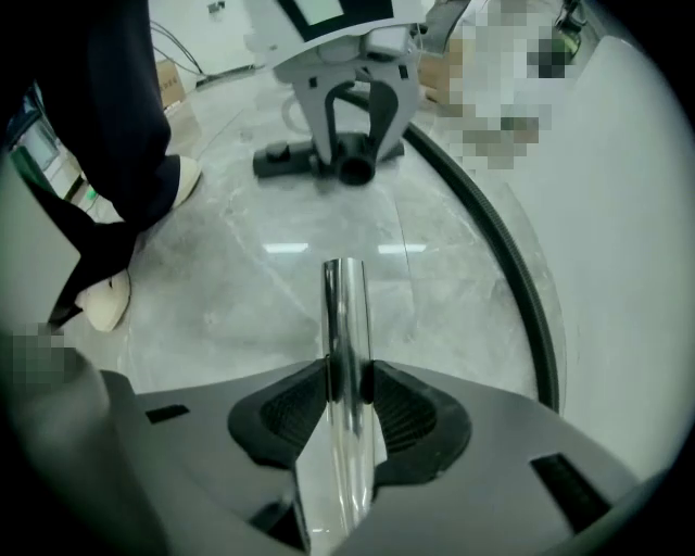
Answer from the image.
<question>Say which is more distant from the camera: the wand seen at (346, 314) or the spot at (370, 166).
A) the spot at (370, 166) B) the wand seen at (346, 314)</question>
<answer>A</answer>
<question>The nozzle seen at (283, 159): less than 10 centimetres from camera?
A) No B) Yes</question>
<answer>A</answer>
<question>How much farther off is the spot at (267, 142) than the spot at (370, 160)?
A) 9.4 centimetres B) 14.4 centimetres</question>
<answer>A</answer>
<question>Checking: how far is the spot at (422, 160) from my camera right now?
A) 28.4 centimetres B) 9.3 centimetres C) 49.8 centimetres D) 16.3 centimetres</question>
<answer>A</answer>
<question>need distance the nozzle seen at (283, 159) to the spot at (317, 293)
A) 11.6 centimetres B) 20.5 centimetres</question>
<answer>B</answer>
